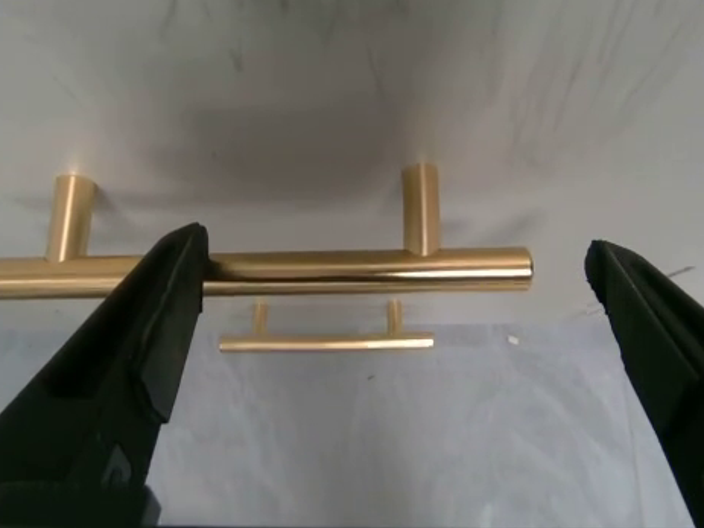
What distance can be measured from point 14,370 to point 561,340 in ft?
2.020

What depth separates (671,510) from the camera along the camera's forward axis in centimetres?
49.0

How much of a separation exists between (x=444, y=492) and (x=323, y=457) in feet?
0.429

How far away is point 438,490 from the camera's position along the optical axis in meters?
0.510

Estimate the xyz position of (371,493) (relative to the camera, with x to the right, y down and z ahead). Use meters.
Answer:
(0.021, 0.237, 0.514)

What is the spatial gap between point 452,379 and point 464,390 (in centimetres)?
1.7

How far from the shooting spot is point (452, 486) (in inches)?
20.08

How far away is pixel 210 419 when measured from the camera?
1.787ft

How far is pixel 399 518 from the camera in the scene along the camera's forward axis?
1.649ft

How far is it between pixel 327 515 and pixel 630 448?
32.1 centimetres

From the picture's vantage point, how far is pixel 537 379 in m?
0.530

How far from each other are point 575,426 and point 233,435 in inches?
14.29

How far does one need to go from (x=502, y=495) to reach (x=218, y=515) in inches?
11.58

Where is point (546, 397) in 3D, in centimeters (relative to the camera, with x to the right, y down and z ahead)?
(20.8, 14.3, 52.5)

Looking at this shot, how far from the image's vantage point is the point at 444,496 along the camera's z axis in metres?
0.508

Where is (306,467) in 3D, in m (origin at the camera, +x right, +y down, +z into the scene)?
(-0.048, 0.214, 0.525)

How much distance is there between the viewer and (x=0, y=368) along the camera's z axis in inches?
22.68

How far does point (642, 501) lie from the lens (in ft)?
1.620
